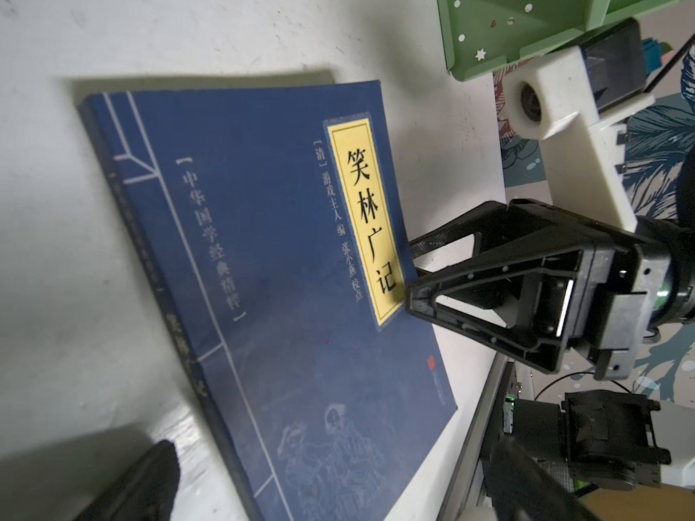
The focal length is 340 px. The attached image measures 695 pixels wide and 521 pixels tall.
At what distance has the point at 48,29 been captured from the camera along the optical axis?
7.7 cm

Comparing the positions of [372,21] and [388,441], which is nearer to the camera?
[388,441]

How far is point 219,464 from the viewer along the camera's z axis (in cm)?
10.9

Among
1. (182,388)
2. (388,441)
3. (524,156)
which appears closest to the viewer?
(182,388)

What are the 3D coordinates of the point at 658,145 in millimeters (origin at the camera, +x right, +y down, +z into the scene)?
(473, -163, 541)

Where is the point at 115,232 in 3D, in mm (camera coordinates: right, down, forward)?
(-62, -7, 87)

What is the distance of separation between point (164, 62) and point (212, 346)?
8.2 centimetres

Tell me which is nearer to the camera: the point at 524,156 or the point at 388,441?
the point at 388,441

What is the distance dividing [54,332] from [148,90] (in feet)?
0.204

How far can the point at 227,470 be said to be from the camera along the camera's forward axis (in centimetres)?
11.2

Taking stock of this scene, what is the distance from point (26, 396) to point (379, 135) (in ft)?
0.542

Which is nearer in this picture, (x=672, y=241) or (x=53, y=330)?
(x=53, y=330)

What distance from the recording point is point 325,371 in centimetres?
13.9

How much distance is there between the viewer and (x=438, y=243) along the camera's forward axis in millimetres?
216

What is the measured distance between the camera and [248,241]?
0.371ft

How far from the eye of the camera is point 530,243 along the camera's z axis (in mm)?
166

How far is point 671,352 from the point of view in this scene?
0.597m

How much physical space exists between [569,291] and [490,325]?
1.50 inches

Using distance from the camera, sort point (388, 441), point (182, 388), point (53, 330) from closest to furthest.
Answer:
point (53, 330)
point (182, 388)
point (388, 441)

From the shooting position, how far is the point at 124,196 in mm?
84

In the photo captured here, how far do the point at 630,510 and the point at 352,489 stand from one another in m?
0.896

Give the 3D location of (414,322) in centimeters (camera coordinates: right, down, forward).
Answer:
(3.8, 3.3, 19.8)

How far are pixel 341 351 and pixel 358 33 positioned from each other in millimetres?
171
